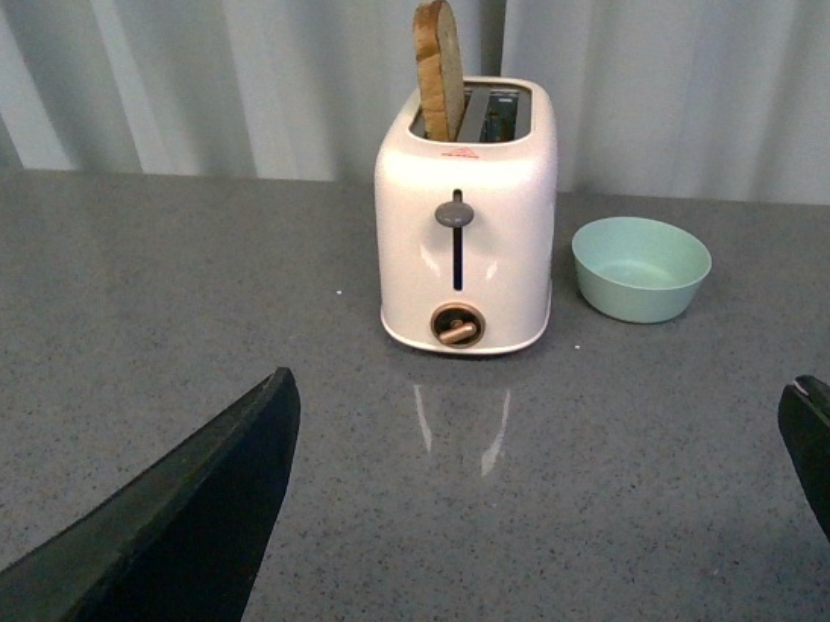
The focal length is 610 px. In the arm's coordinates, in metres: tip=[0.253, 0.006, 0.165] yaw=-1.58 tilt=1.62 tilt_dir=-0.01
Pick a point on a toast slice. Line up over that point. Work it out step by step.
Toast slice: at (439, 69)
Going straight down, the gripper lands: below the picture
Gap right in the picture: about -0.036 m
Gap up in the picture: about 0.366 m
Picture right, in the arm's axes = (cos(yaw), sin(yaw)) = (cos(-1.58), sin(-1.58)) = (-0.009, -1.000)
Picture up, in the arm's axes = (-sin(yaw), cos(yaw)) = (1.000, -0.009)
Move = gap right * picture right + gap up * picture up = -0.036 * (-0.009, -1.000) + 0.366 * (1.000, -0.009) = (0.366, 0.033) m
Target = tip + move = (0.253, 0.006) + (0.366, 0.033) = (0.619, 0.039) m
Distance to move = sqrt(0.366^2 + 0.033^2) = 0.367 m
Lined up already (within 0.02 m)? 0.367 >= 0.02, so no
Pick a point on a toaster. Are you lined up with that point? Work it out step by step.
Toaster: at (466, 220)
Going straight down, the gripper lands: below the picture
Gap right in the picture: about -0.013 m
Gap up in the picture: about 0.265 m
Picture right, in the arm's axes = (cos(yaw), sin(yaw)) = (cos(-1.58), sin(-1.58)) = (-0.009, -1.000)
Picture up, in the arm's axes = (-sin(yaw), cos(yaw)) = (1.000, -0.009)
Move = gap right * picture right + gap up * picture up = -0.013 * (-0.009, -1.000) + 0.265 * (1.000, -0.009) = (0.265, 0.011) m
Target = tip + move = (0.253, 0.006) + (0.265, 0.011) = (0.518, 0.017) m
Distance to move = sqrt(0.265^2 + 0.011^2) = 0.265 m
Lined up (within 0.02 m)? 0.265 >= 0.02, so no
